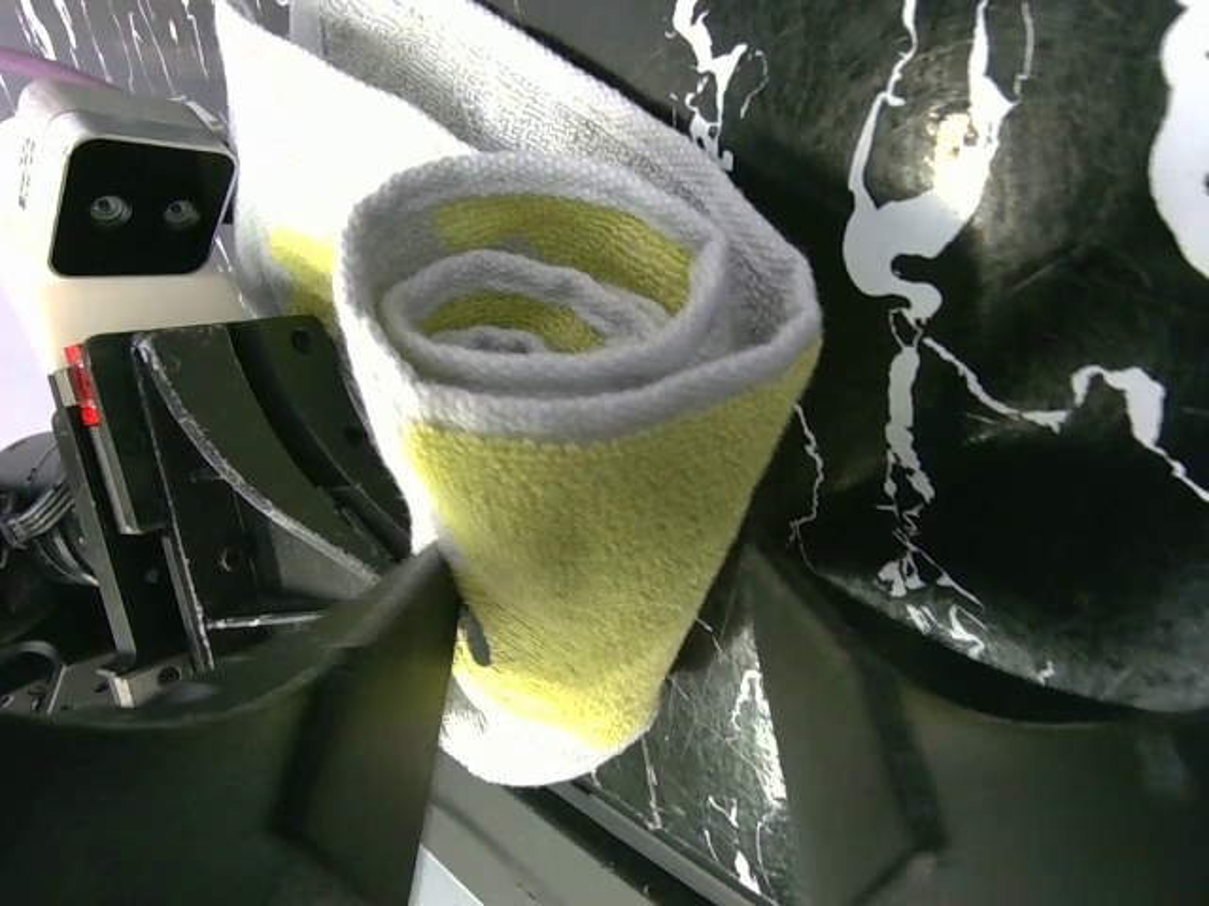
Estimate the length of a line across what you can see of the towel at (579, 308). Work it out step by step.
Real size: about 6.7 cm
Endpoints: (363, 403), (768, 226)
Size in pixels = sqrt((768 - 363)^2 + (403 - 226)^2) = 442 px
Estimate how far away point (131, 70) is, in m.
0.294
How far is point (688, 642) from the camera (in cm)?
18.4
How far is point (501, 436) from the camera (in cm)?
9.7
